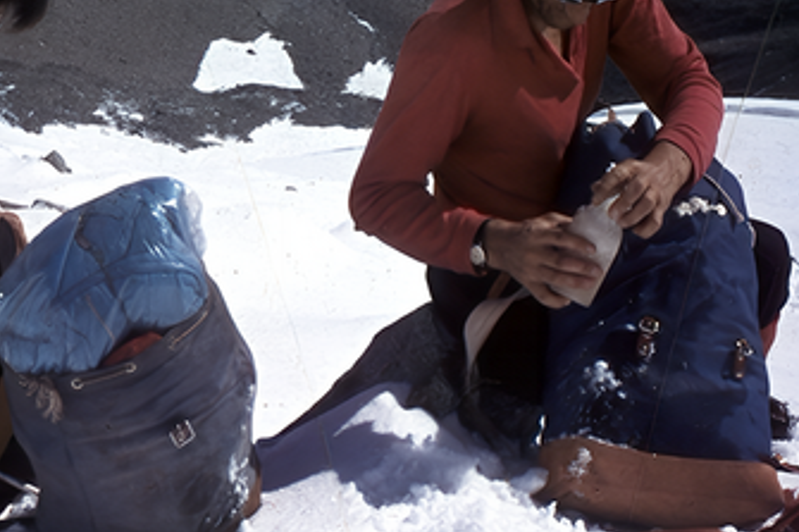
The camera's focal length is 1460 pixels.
[request] I'm trying to tell which is farther from the camera, the man in red sweater at (535, 96) or the point at (170, 473). Reply in plain English.
[reply] Looking at the man in red sweater at (535, 96) and the point at (170, 473), the one further back is the man in red sweater at (535, 96).
[request] Tell me the distance between the navy blue backpack at (661, 361) and the point at (552, 56). Answer in meters. No need to be exact. Reply in plain English.
[reply] In the real scene, the navy blue backpack at (661, 361) and the point at (552, 56) are separated by 0.6m, point to point.
[request] The point at (552, 56) nearer to the lens than the point at (177, 337)? True or false?
[reply] False
[request] Could you estimate how far the navy blue backpack at (661, 361) is from the camera? Answer in meters. No need to be exact. Reply in plain English.
[reply] From the viewpoint of this photo, the navy blue backpack at (661, 361) is 2.4m away.
[request] Tell me the distance between the camera and the point at (440, 373). Answer in meters. No need to be exact. Reply in plain English.
[reply] The distance between the camera and the point at (440, 373) comes out to 2.8m.
[request] Give the 3D distance separating the man in red sweater at (535, 96) and the point at (170, 473). Answer in meters. No need to be exact. Reply in plain English.
[reply] The 3D distance between the man in red sweater at (535, 96) and the point at (170, 473) comes to 0.9m.
